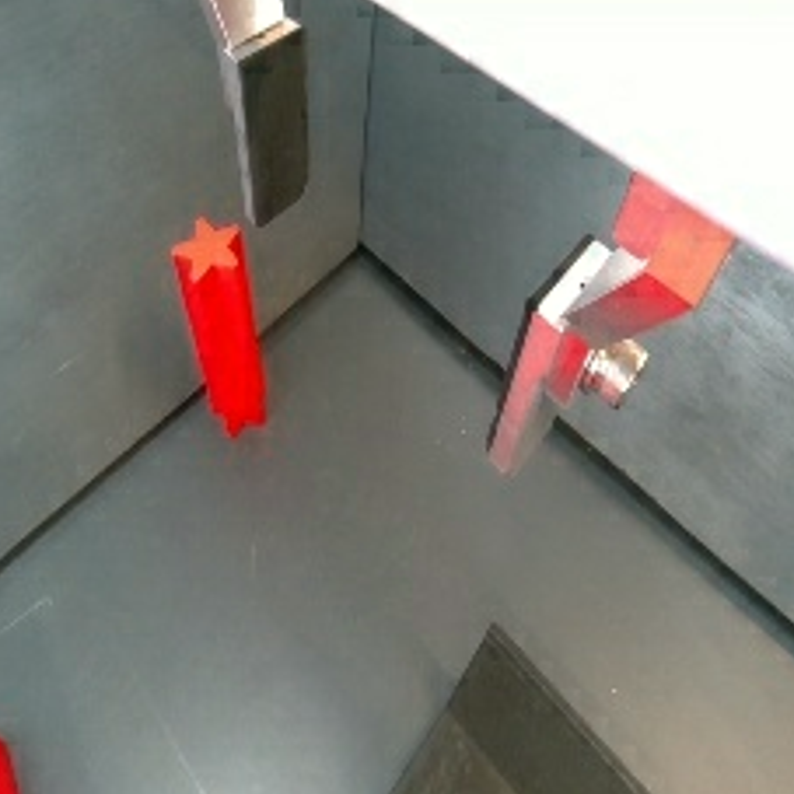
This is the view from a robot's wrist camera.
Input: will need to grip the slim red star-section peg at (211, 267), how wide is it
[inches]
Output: Around 1.2 inches
